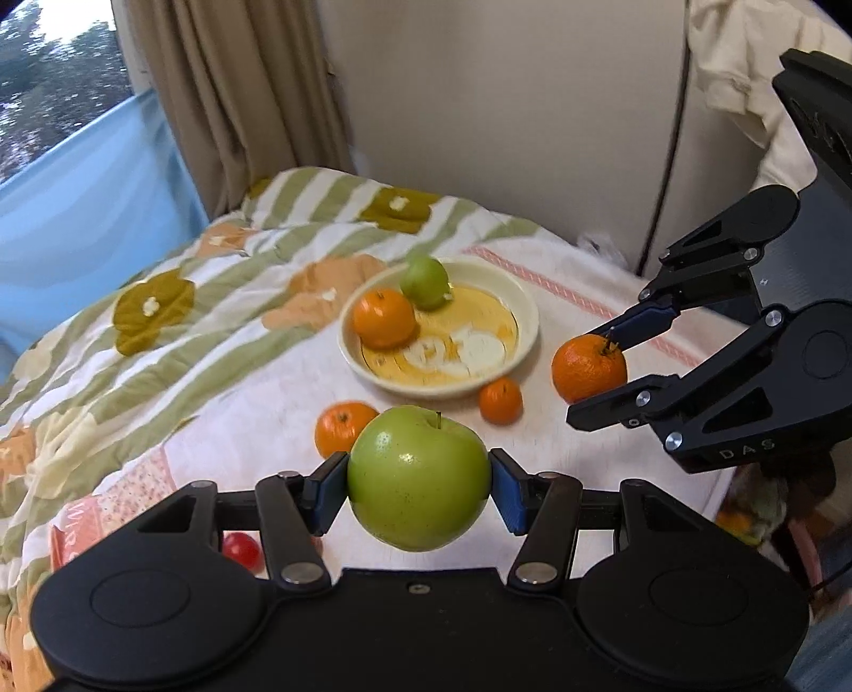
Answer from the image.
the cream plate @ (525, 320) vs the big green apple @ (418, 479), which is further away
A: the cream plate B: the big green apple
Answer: A: the cream plate
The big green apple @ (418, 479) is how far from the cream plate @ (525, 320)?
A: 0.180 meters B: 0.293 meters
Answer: B: 0.293 meters
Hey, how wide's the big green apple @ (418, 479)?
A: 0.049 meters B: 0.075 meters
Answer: A: 0.049 meters
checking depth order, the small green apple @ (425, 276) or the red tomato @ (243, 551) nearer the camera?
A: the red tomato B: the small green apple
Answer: A: the red tomato
